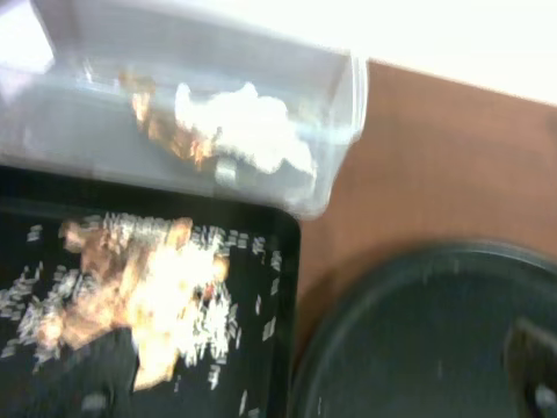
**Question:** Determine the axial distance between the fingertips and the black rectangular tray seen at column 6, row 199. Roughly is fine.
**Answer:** 20 cm

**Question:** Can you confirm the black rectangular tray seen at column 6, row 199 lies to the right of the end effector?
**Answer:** no

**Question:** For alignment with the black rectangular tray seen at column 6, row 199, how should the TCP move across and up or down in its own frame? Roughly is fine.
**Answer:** 25 cm to the left / 5 cm down

